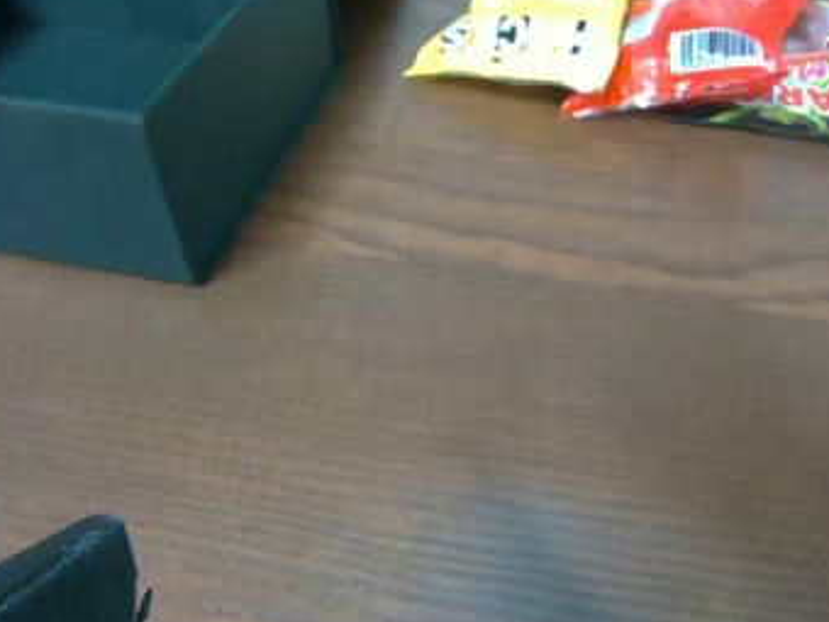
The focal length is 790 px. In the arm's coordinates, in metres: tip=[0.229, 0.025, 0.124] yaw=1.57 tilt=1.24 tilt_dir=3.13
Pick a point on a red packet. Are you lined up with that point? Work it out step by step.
Red packet: at (735, 42)
Spot straight below the gripper: below the image
Error right in the image ~ 0.111 m
Error up in the image ~ 0.312 m
Image right, in the arm's axes = (cos(yaw), sin(yaw)) = (cos(1.57), sin(1.57)) = (0.001, 1.000)
Image up, in the arm's axes = (-sin(yaw), cos(yaw)) = (-1.000, 0.001)
Move = error right * image right + error up * image up = 0.111 * (0.001, 1.000) + 0.312 * (-1.000, 0.001) = (-0.312, 0.111) m
Target = tip + move = (0.229, 0.025) + (-0.312, 0.111) = (-0.083, 0.136) m
Length of the move = sqrt((-0.312)**2 + 0.111**2) = 0.331 m
Lined up (within 0.02 m)? 0.331 >= 0.02, so no
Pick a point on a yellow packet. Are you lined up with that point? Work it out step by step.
Yellow packet: at (527, 18)
Spot straight below the gripper: below the image
Error right in the image ~ 0.012 m
Error up in the image ~ 0.351 m
Image right, in the arm's axes = (cos(yaw), sin(yaw)) = (cos(1.57), sin(1.57)) = (0.001, 1.000)
Image up, in the arm's axes = (-sin(yaw), cos(yaw)) = (-1.000, 0.001)
Move = error right * image right + error up * image up = 0.012 * (0.001, 1.000) + 0.351 * (-1.000, 0.001) = (-0.351, 0.012) m
Target = tip + move = (0.229, 0.025) + (-0.351, 0.012) = (-0.122, 0.037) m
Length of the move = sqrt((-0.351)**2 + 0.012**2) = 0.351 m
Lined up (within 0.02 m)? 0.351 >= 0.02, so no
